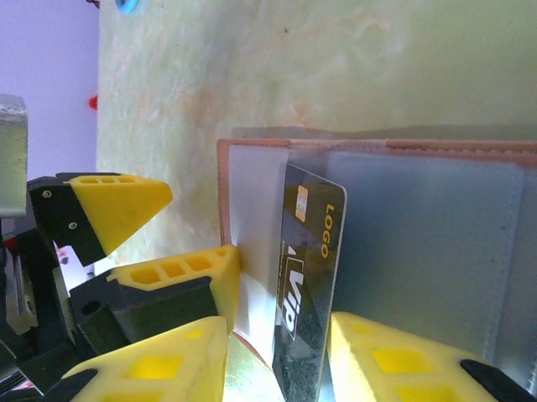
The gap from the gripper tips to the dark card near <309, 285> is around 2.3 centimeters.
